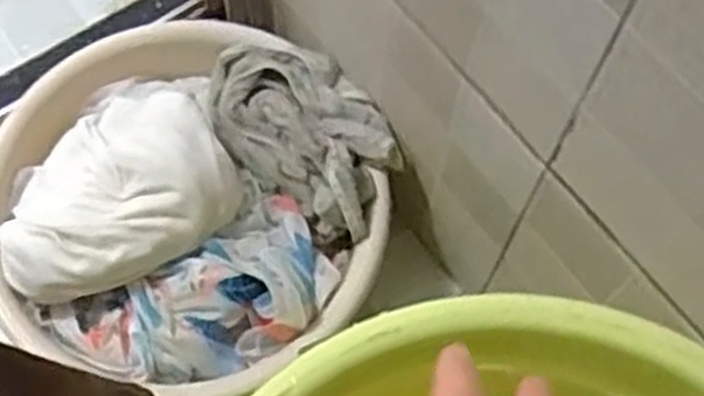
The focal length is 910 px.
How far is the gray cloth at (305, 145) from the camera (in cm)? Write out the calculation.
Opposite edges: (211, 73), (366, 235)
Actual size: about 18.1 cm
Size in the image = sqrt((366 - 211)^2 + (235 - 73)^2) = 224 px
Distance from the camera = focal length * actual size / size in the image = 910 * 18.1 / 224 = 73.5 cm
